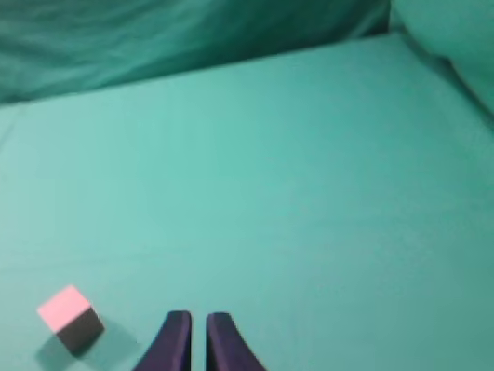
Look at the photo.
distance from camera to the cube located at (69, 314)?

31.8 cm

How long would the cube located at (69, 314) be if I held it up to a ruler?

4.4 cm

